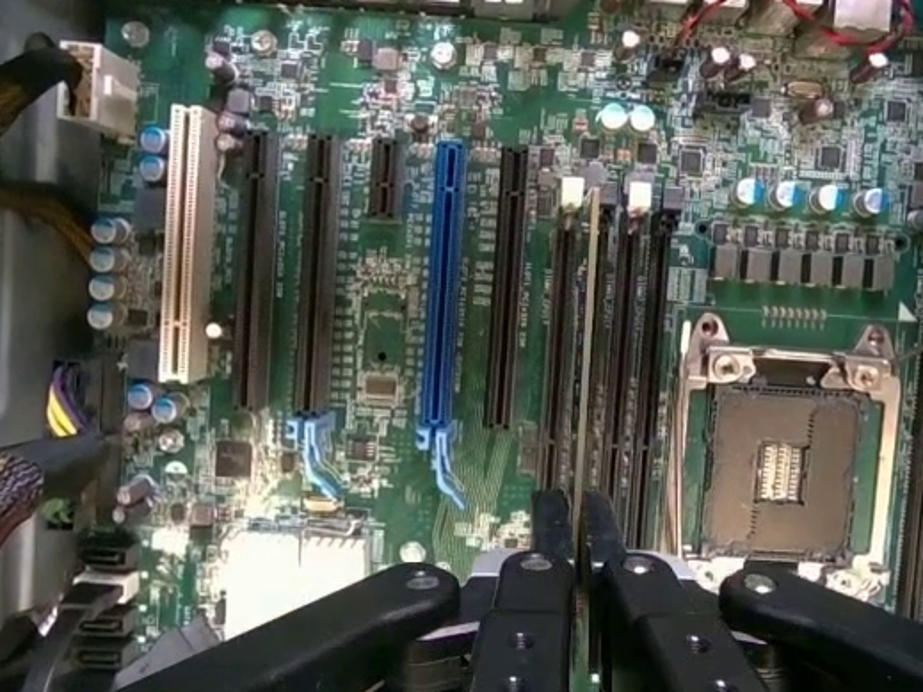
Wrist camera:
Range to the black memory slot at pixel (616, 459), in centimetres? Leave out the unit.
23.0

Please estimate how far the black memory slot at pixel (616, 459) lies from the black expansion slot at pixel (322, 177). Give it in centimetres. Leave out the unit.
13.0

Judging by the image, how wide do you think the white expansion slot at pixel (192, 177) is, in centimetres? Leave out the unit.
1.4

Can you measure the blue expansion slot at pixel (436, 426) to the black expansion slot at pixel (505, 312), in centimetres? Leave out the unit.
4.2

